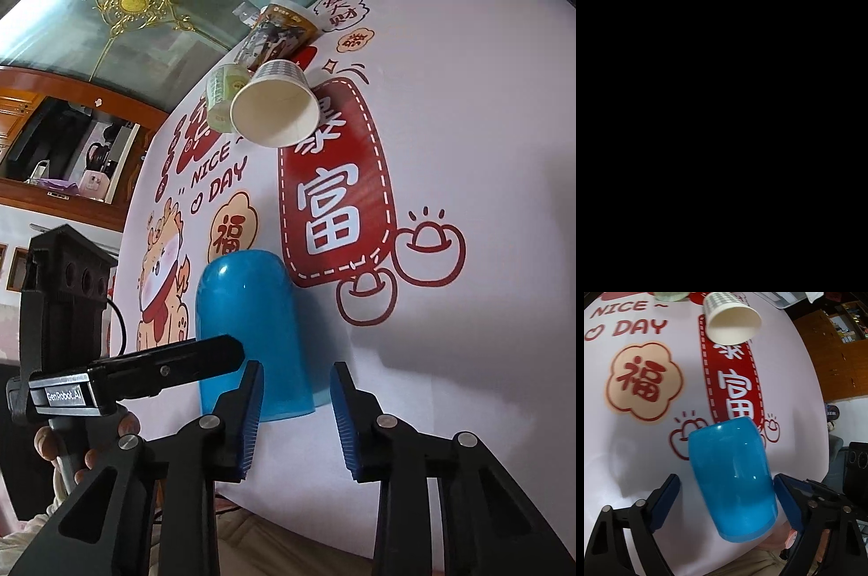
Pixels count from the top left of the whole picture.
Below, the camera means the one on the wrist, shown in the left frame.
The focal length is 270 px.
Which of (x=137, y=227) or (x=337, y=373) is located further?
(x=137, y=227)

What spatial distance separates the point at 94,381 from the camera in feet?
0.29

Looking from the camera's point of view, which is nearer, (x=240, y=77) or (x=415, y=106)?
(x=415, y=106)

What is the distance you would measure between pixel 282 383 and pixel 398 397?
65 millimetres

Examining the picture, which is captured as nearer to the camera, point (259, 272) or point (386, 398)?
point (386, 398)

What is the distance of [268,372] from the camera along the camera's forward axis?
145 mm

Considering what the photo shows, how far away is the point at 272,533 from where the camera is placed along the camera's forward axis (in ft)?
0.54

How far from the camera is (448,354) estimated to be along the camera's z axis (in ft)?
0.38

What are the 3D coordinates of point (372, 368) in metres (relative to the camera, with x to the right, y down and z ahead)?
(0.048, 0.045, 0.143)

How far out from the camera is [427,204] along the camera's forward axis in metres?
0.14

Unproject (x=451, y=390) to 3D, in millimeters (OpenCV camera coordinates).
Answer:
(82, 51, 111)

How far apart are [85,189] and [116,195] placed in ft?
0.75

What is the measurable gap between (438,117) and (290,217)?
5.38 inches

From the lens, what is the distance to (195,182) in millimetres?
359

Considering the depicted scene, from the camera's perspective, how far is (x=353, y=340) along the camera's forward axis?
15.5 centimetres

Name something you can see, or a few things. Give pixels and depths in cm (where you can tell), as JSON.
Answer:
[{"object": "printed cup", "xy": [283, 27]}, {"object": "pale green cup", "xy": [221, 95], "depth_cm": 25.6}]

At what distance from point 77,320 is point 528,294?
0.26 m

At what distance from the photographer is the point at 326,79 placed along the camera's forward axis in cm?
21.6
